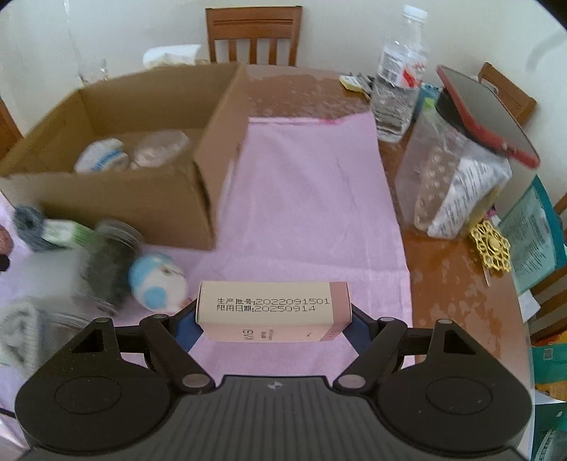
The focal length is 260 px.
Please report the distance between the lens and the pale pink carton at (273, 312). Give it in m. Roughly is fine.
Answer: Approximately 0.12 m.
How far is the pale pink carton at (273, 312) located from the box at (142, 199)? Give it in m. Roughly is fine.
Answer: About 0.14 m.
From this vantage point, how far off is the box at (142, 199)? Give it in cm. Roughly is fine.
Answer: Looks like 18 cm.
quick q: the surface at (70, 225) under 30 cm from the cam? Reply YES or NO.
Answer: YES
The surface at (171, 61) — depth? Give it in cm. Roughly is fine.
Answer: Its depth is about 40 cm.
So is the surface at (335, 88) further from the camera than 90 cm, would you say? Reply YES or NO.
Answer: NO
